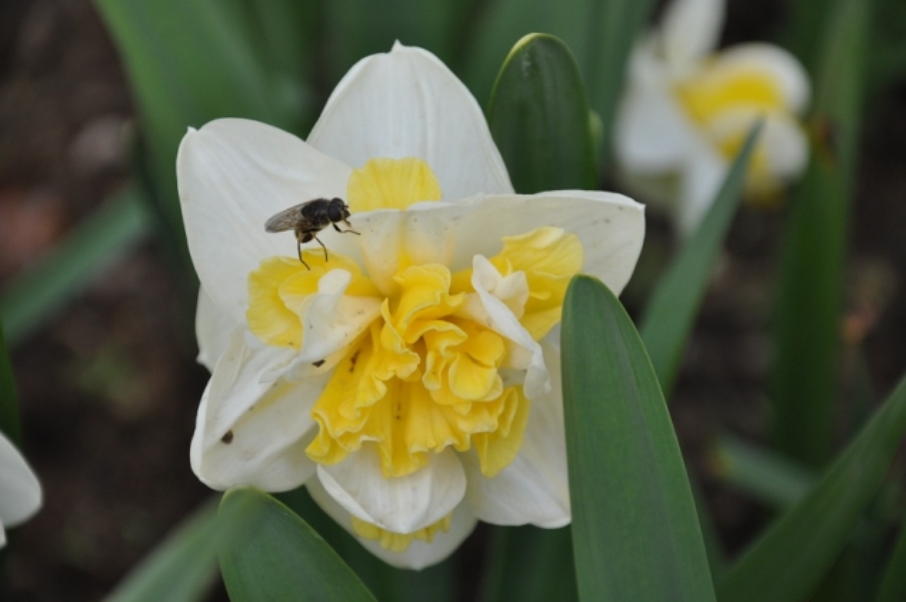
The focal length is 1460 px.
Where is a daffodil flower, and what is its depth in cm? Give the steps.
Location: (392, 311)
Endpoints: (345, 79), (439, 559)
Size in pixels = √((439 - 345)² + (559 - 79)²) = 489 px
Real size ≈ 8.3 cm
Depth = focal length × real size / size in pixels = 1460 × 8.3 / 489 = 24.8 cm
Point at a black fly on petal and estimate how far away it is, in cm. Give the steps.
Location: (310, 220)
Endpoints: (265, 229), (349, 213)
Size in pixels = √((349 - 265)² + (229 - 213)²) = 86 px
Real size ≈ 1.4 cm
Depth = focal length × real size / size in pixels = 1460 × 1.4 / 86 = 23.8 cm
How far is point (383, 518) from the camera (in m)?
0.244
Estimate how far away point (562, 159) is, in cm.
27.4
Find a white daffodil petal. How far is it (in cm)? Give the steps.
Location: (412, 122)
Endpoints: (335, 89), (505, 168)
Size in pixels = √((505 - 335)² + (168 - 89)²) = 187 px
Real size ≈ 3.3 cm
Depth = focal length × real size / size in pixels = 1460 × 3.3 / 187 = 25.8 cm
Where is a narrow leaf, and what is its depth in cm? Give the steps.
Location: (690, 276)
Endpoints: (662, 388), (759, 122)
Size in pixels = √((759 - 662)² + (388 - 122)²) = 283 px
Real size ≈ 5.6 cm
Depth = focal length × real size / size in pixels = 1460 × 5.6 / 283 = 28.9 cm
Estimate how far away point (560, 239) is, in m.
0.241
